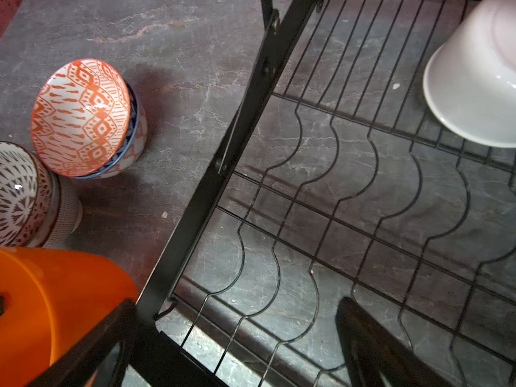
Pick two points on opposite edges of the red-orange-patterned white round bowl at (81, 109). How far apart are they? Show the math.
Physical size: about 11.6 cm
Edges: (53, 170), (108, 64)
Apparent size = sqrt((108 - 53)^2 + (170 - 64)^2) = 119 px
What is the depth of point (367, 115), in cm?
22.6
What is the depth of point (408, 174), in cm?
20.7
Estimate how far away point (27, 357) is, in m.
0.178
